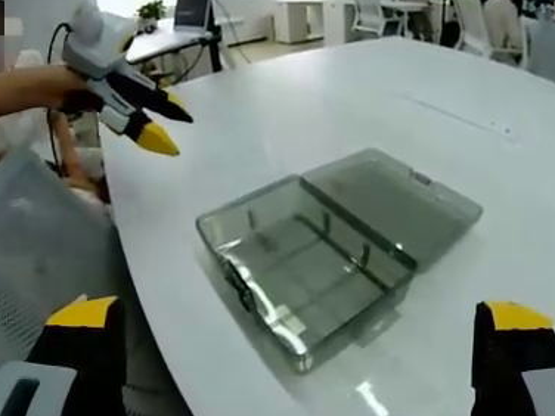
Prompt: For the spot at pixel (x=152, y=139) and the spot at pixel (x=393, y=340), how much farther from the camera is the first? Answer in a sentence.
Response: That's about 8.2cm.

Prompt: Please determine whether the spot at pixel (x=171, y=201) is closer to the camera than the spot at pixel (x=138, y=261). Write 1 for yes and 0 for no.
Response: 0

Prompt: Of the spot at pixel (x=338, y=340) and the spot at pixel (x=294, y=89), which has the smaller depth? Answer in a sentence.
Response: Pretty sure it's the spot at pixel (x=338, y=340).

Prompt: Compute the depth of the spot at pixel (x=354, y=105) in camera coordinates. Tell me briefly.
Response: 56.6cm or so.

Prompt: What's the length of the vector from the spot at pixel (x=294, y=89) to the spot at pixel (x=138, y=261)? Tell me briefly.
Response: About 52.1cm apart.

